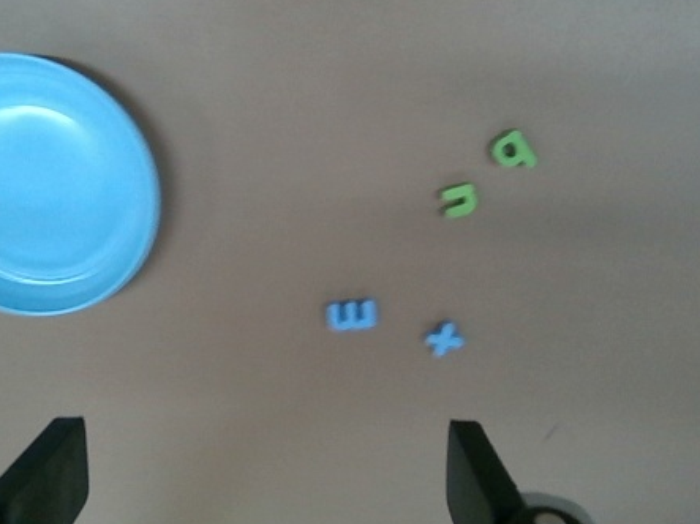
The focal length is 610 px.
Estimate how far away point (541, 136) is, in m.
0.461
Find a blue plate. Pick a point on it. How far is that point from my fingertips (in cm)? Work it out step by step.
Where the fingertips would meet: pixel (266, 454), depth: about 16.4 cm
Blue plate: pixel (21, 185), depth: about 46.5 cm
Ahead = object depth - fingertip depth = 46.5 - 16.4 = 30.1 cm
Right of the fingertips: about -20.6 cm
Down from the fingertips: about -9.1 cm
Straight-line distance = sqrt(ahead^2 + right^2 + down^2) = sqrt(30.1^2 + (-20.6)^2 + (-9.1)^2) = 37.6 cm
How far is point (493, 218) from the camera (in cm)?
48.0
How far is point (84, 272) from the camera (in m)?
0.482
